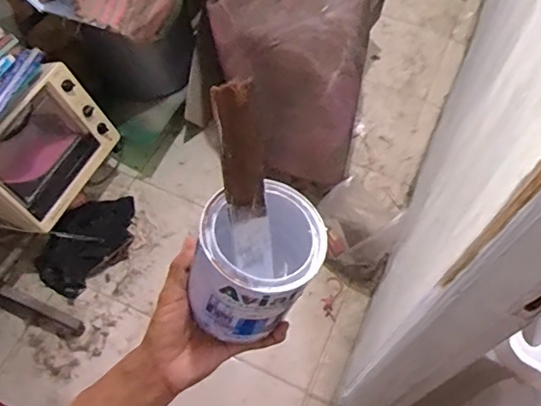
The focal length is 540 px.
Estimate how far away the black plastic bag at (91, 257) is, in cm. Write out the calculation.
Endpoints: (41, 280), (134, 202)
Real span: about 39.6 cm
Span in pixels = sqrt((134 - 41)^2 + (280 - 202)^2) = 121 px
Distance = focal length * real span / span in pixels = 540 * 39.6 / 121 = 176.7 cm
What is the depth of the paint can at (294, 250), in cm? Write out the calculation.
Endpoints: (265, 179), (265, 337)
Real span: about 14.2 cm
Span in pixels = 337 - 179 = 158 px
Distance = focal length * real span / span in pixels = 540 * 14.2 / 158 = 48.5 cm
